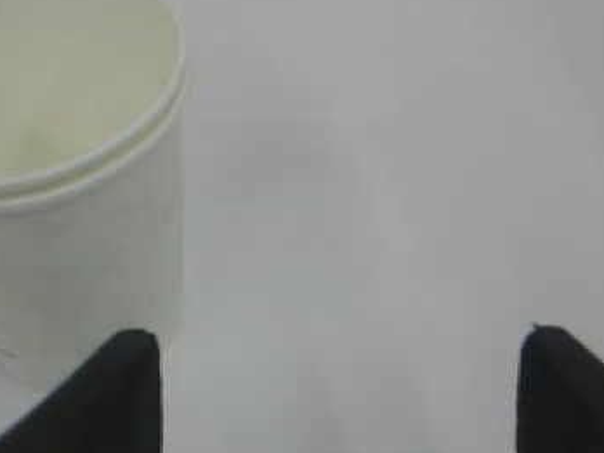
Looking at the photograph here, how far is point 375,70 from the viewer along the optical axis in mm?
305

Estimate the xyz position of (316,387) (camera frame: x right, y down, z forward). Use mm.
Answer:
(4, 41, 219)

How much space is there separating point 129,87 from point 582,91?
175mm

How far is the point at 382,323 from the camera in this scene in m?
0.232

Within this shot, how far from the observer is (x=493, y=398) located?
21.8 cm

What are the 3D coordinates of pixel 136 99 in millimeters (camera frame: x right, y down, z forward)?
(-38, -29, 198)

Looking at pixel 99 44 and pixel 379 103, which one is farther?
pixel 379 103

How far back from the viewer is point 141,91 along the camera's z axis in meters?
0.195

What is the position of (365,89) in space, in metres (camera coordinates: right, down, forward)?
(0.022, -0.048, 0.298)

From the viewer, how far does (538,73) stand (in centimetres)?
30.6

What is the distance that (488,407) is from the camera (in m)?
0.216

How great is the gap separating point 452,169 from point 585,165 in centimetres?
4.4

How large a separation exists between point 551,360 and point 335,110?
194 millimetres

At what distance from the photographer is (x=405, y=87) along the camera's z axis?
0.299 m

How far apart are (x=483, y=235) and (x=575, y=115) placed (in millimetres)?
69

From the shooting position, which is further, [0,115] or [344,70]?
[344,70]

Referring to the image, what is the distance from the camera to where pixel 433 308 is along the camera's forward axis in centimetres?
23.6

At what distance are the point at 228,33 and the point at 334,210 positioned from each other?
0.097m

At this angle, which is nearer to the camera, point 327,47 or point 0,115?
point 0,115

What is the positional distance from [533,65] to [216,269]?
147mm

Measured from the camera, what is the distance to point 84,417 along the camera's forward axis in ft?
0.311
